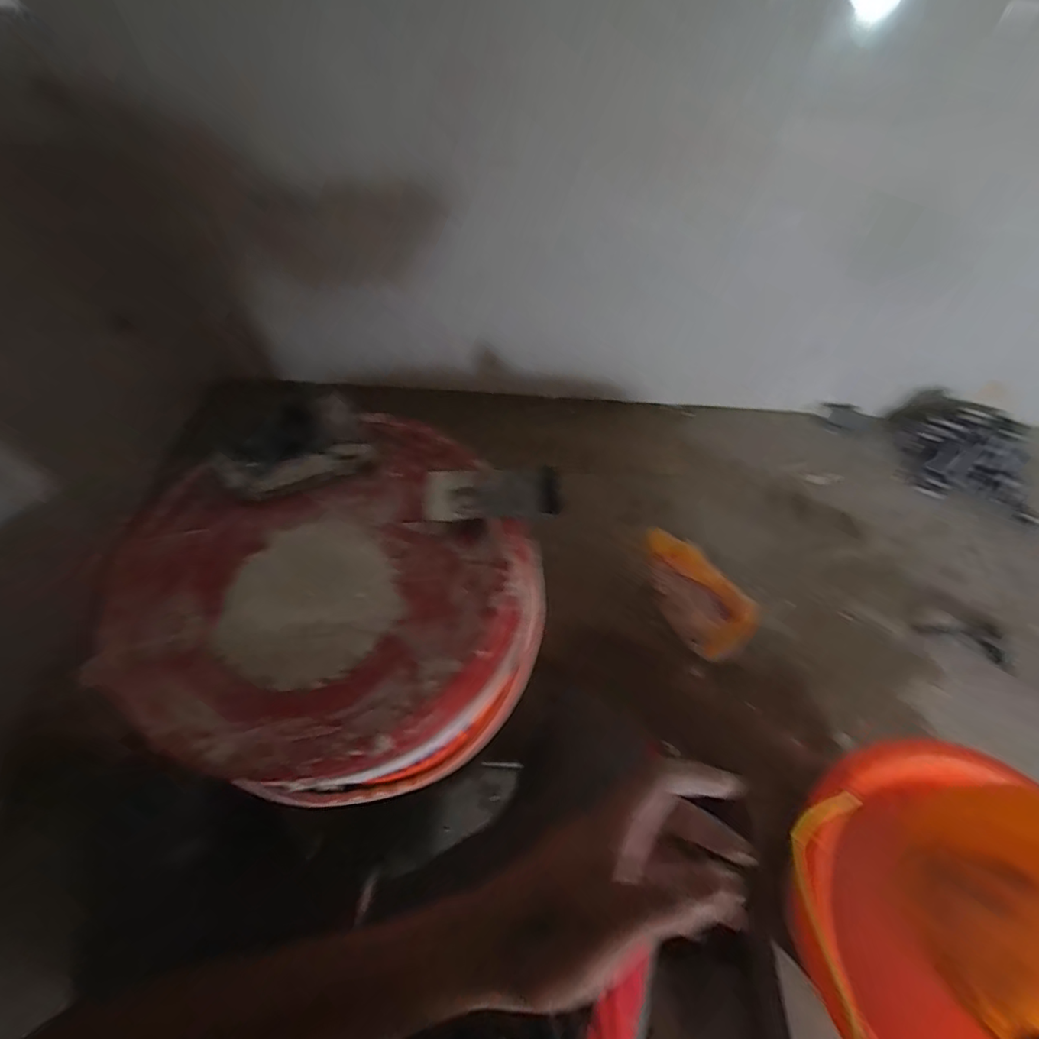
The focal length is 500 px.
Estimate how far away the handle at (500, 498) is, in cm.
41.3
